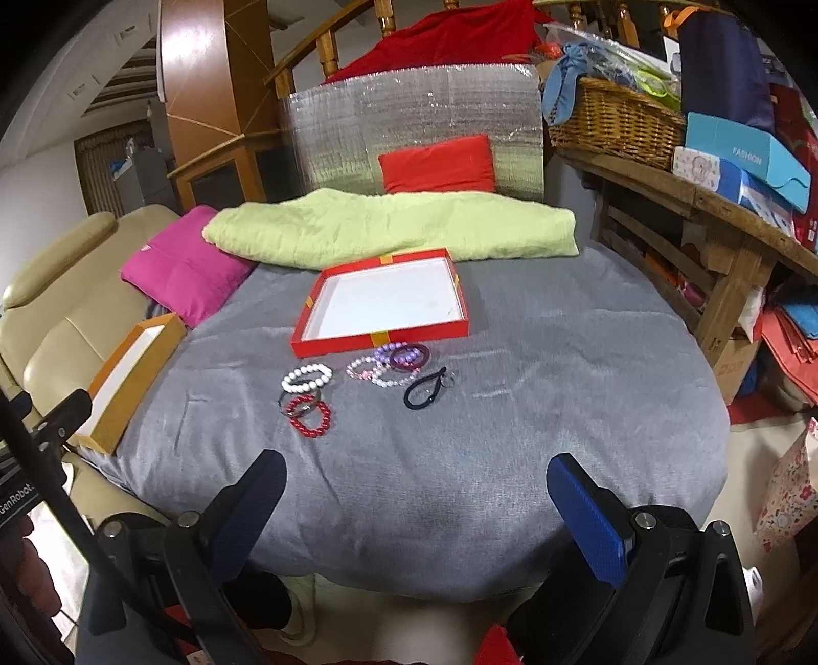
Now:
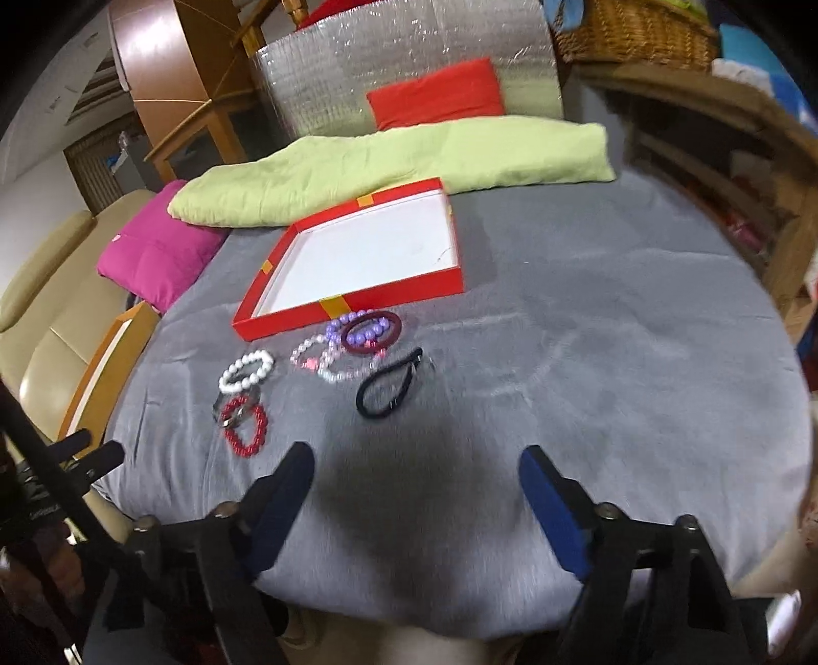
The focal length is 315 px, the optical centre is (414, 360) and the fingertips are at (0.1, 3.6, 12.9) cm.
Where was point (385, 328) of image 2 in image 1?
[418, 355]
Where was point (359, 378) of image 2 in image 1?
[404, 385]
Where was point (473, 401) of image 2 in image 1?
[479, 399]
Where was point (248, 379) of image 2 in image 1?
[314, 382]
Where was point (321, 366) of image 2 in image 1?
[374, 376]
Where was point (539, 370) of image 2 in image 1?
[519, 382]
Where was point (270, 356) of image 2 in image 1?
[328, 368]
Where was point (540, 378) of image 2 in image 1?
[519, 386]
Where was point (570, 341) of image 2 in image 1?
[537, 367]
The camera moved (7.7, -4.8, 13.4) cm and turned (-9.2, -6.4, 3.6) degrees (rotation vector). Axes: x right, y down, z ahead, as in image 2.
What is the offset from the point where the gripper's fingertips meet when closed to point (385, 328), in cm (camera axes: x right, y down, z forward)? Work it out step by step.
Same point in image 1: (418, 355)
Lens distortion: small
With the camera's turn undone = (418, 355) rotated by (9.2, 6.4, -3.6) degrees = (452, 302)
Shift in x = 452 - 385 = 67 px
Pixels from centre = 452 - 414 = 38 px
Depth = (focal length * move right - pixels from centre * move ahead) / shift = (315 * 7.7 - 38 * 13.4) / 67 = (2425.5 - 509.2) / 67 = 1916.3 / 67 = 28.6 cm
Right of the camera = (x - centre x) * depth / focal length = (385 - 414) * 28.6 / 315 = -2.6 cm
Down from the camera = (y - centre y) * depth / focal length = (328 - 360) * 28.6 / 315 = -2.9 cm
From the fingertips = (right, down, depth) - fingertips = (-2.6, -2.9, 28.6) - (0.1, 3.6, 12.9) = (-2.7, -6.5, 15.7) cm
Between the fingers? no
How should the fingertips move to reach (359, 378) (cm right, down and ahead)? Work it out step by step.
Same point in image 1: (404, 385)
Lens distortion: small
With the camera's turn undone = (404, 385) rotated by (9.2, 6.4, -3.6) degrees = (439, 334)
Shift in x = 439 - 359 = 80 px
Pixels from centre = 439 - 414 = 25 px
Depth = (focal length * move right - pixels from centre * move ahead) / shift = (315 * 7.7 - 25 * 13.4) / 80 = (2425.5 - 335) / 80 = 2090.5 / 80 = 26.1 cm
Right of the camera = (x - centre x) * depth / focal length = (359 - 414) * 26.1 / 315 = -4.6 cm
Down from the camera = (y - centre y) * depth / focal length = (378 - 360) * 26.1 / 315 = 1.5 cm
From the fingertips = (right, down, depth) - fingertips = (-4.6, 1.5, 26.1) - (0.1, 3.6, 12.9) = (-4.7, -2.1, 13.2) cm
Between the fingers? no
